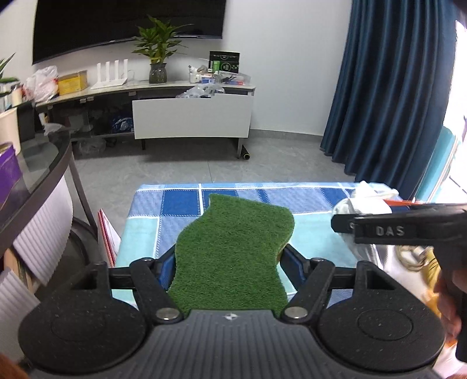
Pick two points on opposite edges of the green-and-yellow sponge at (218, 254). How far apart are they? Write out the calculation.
Real size ≈ 5.9 cm
Edges: (175, 251), (278, 260)
Size in pixels = √((278 − 175)² + (260 − 251)²) = 103 px
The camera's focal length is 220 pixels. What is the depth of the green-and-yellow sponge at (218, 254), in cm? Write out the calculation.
Depth = focal length × real size / size in pixels = 220 × 5.9 / 103 = 12.6 cm
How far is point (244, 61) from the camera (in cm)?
125.8
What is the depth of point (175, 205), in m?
0.337
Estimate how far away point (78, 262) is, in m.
0.600
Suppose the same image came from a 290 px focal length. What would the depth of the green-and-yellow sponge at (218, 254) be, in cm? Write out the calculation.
Depth = focal length × real size / size in pixels = 290 × 5.9 / 103 = 16.6 cm
